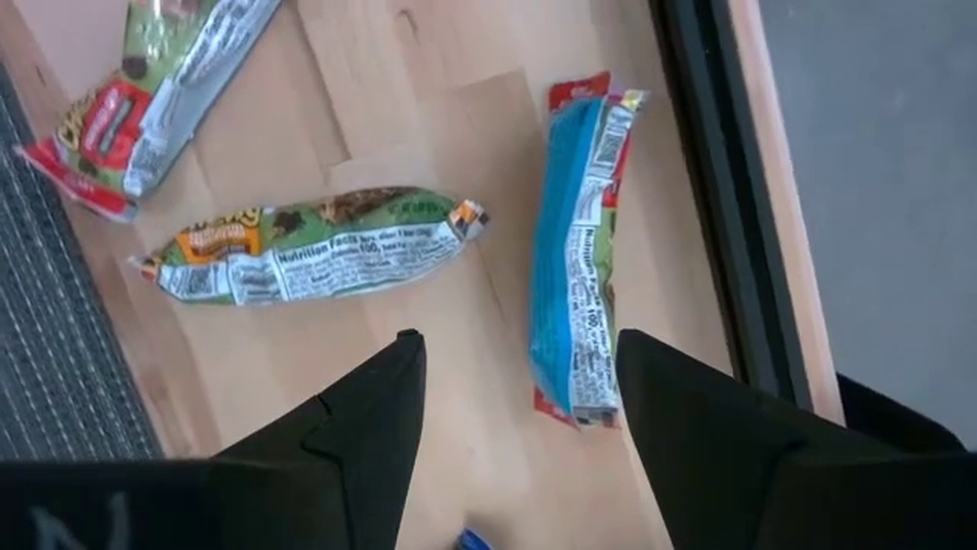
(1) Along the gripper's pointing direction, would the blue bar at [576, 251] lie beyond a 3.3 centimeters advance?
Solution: yes
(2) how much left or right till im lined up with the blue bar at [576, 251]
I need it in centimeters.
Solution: Roughly 2.1 centimeters to the right.
